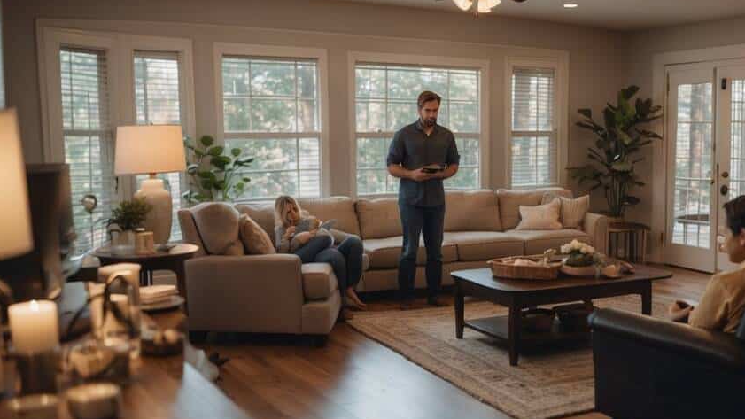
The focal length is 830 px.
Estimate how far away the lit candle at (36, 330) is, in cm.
201.6
